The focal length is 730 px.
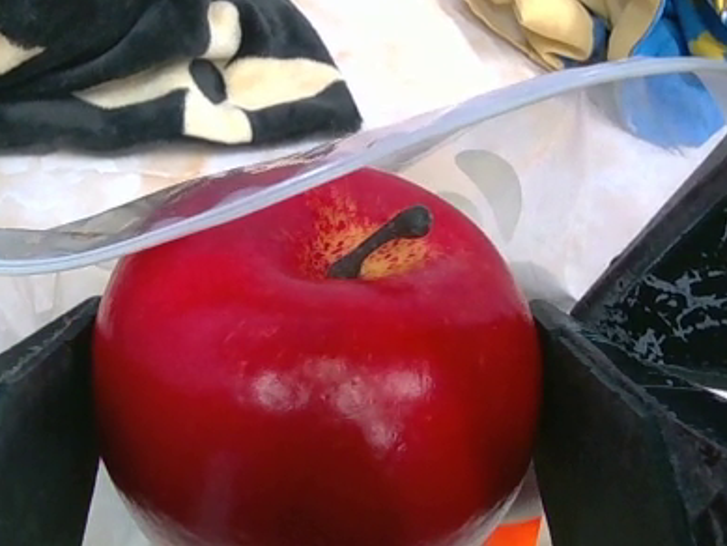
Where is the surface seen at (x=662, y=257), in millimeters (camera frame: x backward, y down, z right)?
(-113, -3, 45)

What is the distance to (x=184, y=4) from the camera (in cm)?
35.2

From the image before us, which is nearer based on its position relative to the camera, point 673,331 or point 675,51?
point 673,331

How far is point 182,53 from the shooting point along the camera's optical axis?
35.8 centimetres

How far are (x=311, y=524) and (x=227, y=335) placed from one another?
0.096ft

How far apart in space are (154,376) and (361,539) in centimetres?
3.8

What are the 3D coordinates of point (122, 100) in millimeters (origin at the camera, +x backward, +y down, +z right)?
(-364, -89, -125)

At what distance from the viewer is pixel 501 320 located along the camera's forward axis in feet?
0.393

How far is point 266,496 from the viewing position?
10.4 cm

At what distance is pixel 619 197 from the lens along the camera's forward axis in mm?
429

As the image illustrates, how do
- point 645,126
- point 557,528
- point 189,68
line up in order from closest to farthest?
point 557,528 → point 189,68 → point 645,126

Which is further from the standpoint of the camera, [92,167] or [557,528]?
[92,167]

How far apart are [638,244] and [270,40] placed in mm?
329

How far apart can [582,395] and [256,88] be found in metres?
0.321

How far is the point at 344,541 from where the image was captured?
10.7 centimetres

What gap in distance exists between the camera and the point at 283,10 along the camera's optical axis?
0.418 metres

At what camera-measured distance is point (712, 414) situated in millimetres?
93

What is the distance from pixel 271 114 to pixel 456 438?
30.5cm

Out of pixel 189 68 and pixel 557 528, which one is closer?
pixel 557 528

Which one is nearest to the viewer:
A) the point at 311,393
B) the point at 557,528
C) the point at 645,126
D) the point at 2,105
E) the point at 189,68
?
the point at 311,393

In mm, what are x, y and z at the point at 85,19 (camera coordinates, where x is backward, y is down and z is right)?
(-319, -116, -128)

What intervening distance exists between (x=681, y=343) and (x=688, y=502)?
0.043 metres

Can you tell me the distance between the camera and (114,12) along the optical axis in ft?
1.086
